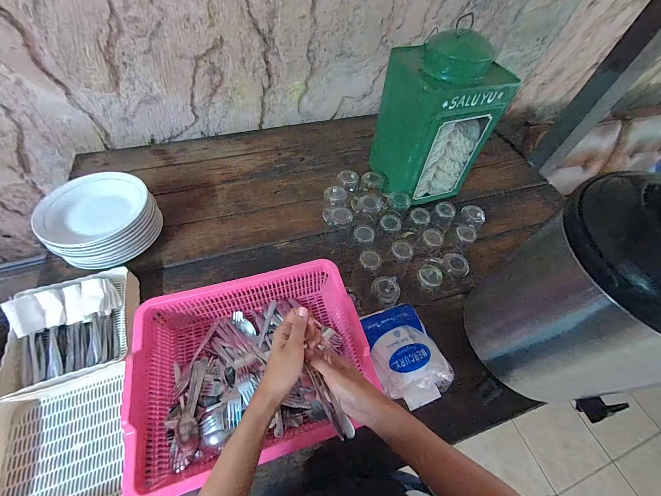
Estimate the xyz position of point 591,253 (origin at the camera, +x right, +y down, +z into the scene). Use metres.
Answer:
(0.289, 0.006, 0.309)

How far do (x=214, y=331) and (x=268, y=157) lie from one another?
0.61 metres

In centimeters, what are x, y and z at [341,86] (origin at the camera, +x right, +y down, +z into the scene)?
(4.3, -60.5, 104.6)

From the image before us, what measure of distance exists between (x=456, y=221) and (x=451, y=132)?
0.24 metres

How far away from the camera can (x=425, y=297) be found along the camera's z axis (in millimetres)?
698

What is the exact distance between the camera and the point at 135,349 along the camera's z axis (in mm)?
467

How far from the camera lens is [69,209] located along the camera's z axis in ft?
2.03

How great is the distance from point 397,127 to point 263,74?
19.88 inches

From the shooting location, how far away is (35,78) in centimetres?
75.7

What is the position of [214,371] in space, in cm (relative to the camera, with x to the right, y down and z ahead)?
(-22.7, 24.1, 54.6)

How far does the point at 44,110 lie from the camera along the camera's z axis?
833 mm

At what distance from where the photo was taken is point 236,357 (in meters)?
0.54

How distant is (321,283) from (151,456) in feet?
1.36

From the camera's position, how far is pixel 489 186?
99.4 cm

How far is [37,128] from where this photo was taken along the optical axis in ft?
2.84

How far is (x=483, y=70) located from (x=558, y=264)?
0.50m

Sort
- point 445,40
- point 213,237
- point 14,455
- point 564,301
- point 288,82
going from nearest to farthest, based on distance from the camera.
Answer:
point 564,301, point 14,455, point 445,40, point 213,237, point 288,82

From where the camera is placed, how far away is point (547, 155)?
98.5cm

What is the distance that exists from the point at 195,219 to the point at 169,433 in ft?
1.68

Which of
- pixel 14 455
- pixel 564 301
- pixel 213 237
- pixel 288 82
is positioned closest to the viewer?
pixel 564 301

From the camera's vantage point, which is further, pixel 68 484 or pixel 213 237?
pixel 213 237

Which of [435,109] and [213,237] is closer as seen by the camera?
[435,109]

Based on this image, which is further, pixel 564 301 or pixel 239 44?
pixel 239 44
